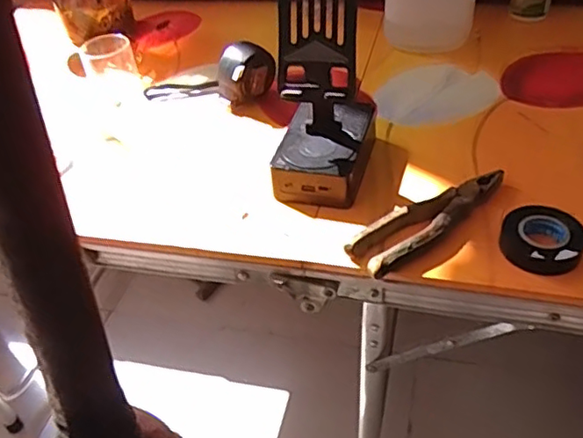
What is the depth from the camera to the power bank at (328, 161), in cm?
56.3
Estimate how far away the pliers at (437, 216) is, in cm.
50.4
